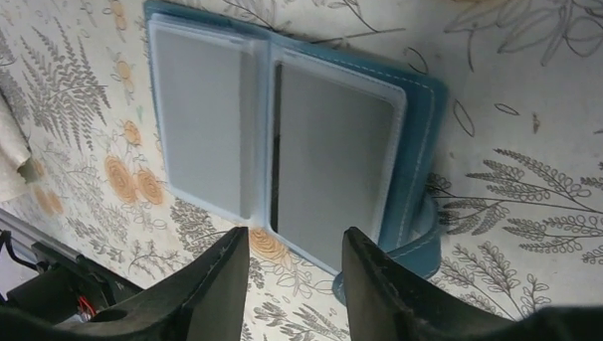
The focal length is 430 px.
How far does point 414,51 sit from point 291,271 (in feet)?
0.455

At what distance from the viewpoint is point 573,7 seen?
0.113m

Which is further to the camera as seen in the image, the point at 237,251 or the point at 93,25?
the point at 93,25

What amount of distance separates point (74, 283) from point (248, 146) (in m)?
0.404

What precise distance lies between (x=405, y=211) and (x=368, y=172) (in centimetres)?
2.0

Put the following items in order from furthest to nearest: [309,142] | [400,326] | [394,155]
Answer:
[309,142], [394,155], [400,326]

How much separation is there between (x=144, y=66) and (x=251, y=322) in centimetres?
17.6

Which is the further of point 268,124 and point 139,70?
point 139,70

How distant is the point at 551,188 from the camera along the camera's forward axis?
133 millimetres

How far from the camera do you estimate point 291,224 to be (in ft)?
0.664

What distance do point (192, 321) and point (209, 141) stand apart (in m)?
0.144

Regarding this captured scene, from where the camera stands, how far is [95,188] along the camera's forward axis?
0.364m

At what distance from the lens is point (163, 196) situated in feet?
0.960

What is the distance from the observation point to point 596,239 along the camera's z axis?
13.1cm

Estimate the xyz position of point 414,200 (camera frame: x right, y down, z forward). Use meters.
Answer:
(0.042, 0.011, 0.160)

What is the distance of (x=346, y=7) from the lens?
15.3 centimetres

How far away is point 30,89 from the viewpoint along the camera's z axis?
1.207 feet

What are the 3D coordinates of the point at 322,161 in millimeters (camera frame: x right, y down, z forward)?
(9, -4, 175)

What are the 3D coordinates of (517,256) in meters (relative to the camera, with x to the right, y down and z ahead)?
(0.075, 0.030, 0.149)

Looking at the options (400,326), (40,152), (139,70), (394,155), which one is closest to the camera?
(400,326)

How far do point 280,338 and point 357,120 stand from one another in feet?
0.567

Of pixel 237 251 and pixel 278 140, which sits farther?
pixel 278 140

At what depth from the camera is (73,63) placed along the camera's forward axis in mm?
299
